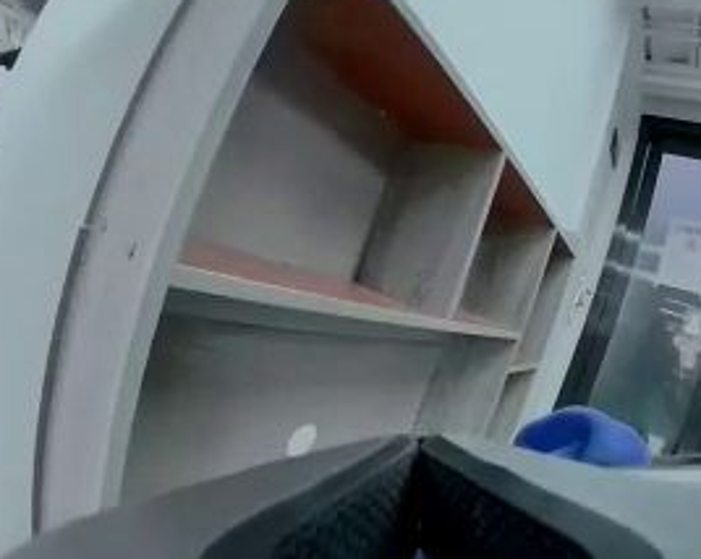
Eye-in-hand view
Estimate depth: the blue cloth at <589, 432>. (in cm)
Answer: 15.7 centimetres
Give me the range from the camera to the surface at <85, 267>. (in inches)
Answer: 10.2 inches
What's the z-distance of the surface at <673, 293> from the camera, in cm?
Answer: 196.8 centimetres
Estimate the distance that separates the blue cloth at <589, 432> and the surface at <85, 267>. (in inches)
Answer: 12.7 inches
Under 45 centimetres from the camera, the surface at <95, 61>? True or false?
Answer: true
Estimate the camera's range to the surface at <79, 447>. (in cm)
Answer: 21.9 centimetres
